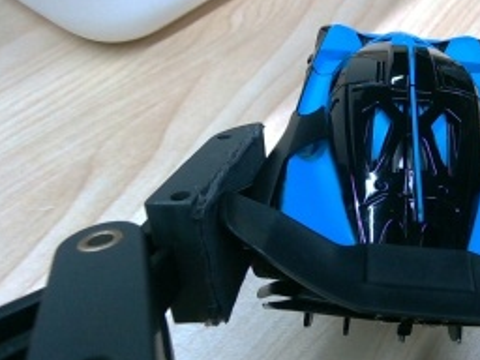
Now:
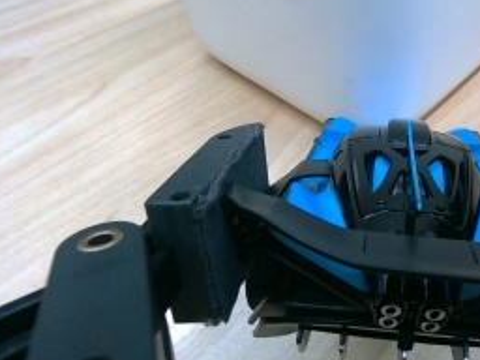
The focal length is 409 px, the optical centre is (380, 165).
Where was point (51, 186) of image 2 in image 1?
out of view
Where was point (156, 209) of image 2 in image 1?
on the gripper
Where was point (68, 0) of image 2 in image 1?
out of view
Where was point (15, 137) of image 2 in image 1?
out of view
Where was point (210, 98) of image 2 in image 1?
[107, 73]
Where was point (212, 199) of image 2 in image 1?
on the gripper
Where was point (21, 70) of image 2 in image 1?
out of view
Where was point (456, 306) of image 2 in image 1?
on the gripper
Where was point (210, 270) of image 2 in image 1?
on the gripper
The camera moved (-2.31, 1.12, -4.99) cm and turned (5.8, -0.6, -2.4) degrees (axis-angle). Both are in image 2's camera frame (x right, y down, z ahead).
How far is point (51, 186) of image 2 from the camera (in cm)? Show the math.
Same point in image 1: out of view, so can't triangulate
Estimated depth: about 20.1 cm
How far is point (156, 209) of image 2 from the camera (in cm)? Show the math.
Same point in image 1: it moves with the camera, so can't triangulate
Estimated depth: about 7.1 cm
